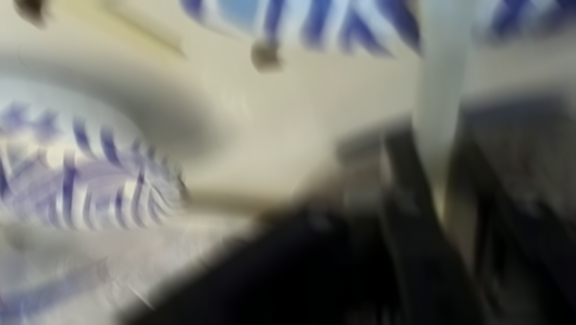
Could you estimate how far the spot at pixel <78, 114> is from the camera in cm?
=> That's 25.3cm.
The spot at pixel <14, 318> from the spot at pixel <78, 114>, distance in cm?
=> Around 27.1cm, point to point.
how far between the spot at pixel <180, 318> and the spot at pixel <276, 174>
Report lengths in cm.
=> They're about 28.6cm apart.
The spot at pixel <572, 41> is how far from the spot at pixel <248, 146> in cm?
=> approx 17.8cm
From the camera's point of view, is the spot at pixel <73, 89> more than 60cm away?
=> No
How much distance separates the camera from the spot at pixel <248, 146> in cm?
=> 33.7cm or so.
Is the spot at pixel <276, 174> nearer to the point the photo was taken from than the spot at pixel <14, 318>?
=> Yes
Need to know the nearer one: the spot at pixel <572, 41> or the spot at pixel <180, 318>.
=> The spot at pixel <180, 318> sits closer.
